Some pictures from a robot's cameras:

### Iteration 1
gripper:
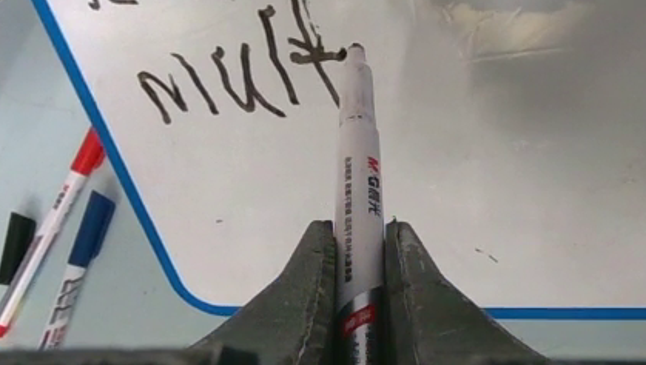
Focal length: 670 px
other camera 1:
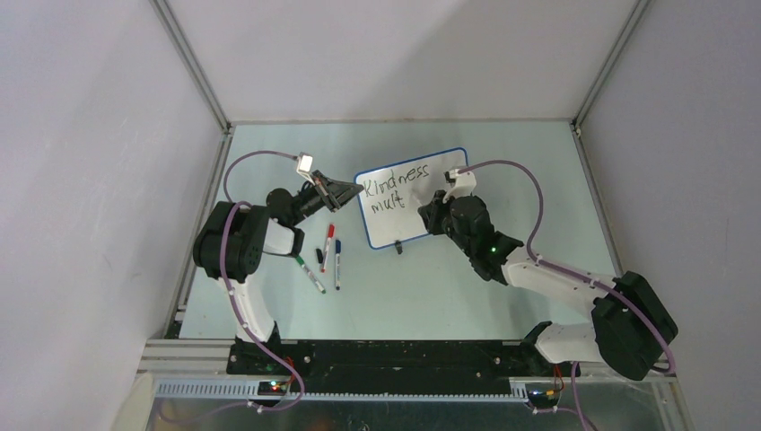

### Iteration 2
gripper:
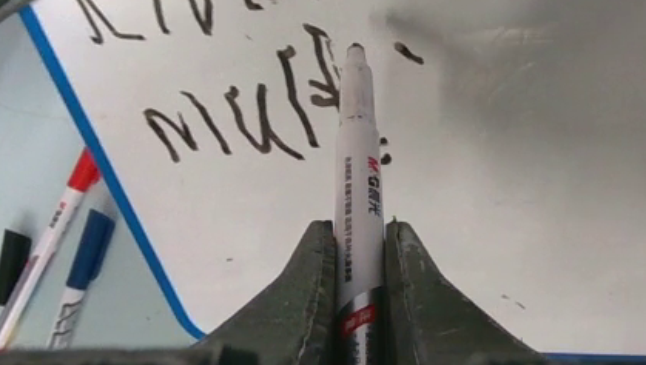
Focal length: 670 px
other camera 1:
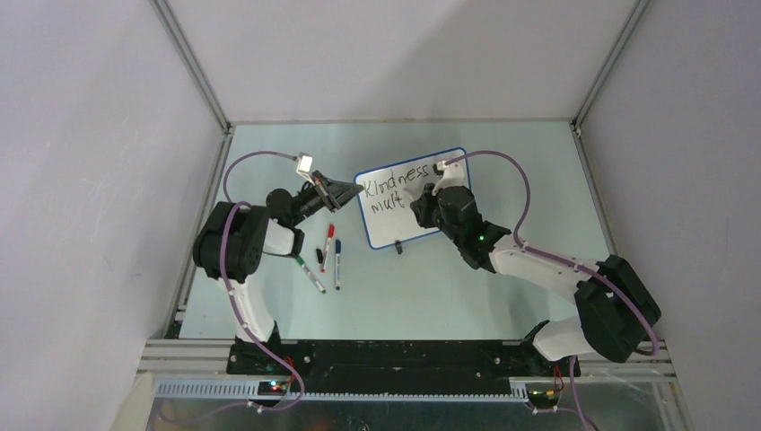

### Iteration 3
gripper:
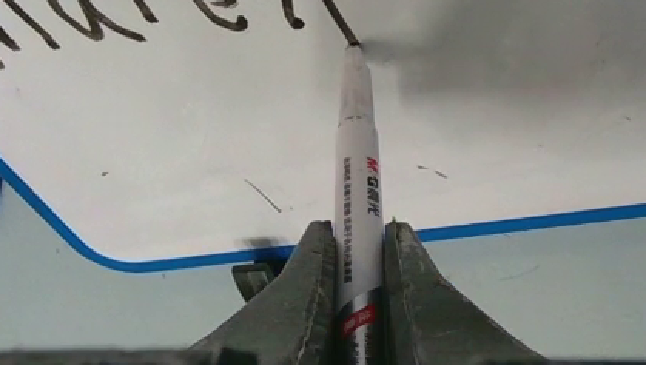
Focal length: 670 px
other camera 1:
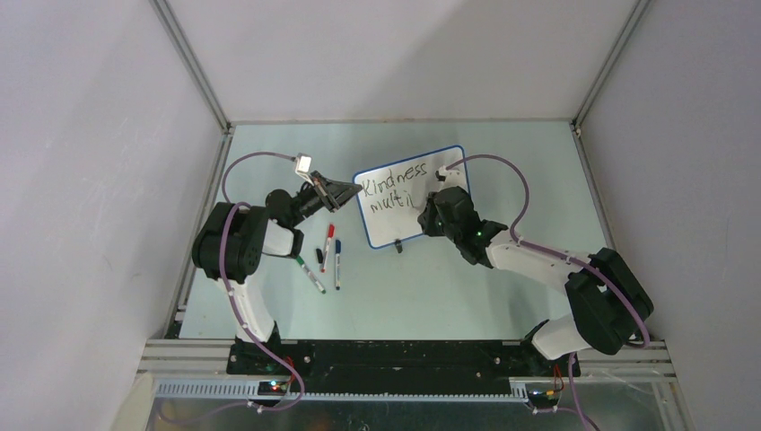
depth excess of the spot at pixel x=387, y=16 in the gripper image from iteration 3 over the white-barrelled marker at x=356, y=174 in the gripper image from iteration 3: 22 mm.
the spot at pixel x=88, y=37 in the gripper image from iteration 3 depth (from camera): 181 mm.
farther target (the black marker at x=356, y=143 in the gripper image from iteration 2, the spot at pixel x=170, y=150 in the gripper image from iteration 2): The spot at pixel x=170, y=150 in the gripper image from iteration 2.
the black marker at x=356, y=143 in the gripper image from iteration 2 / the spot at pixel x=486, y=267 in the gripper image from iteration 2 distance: 99 mm.
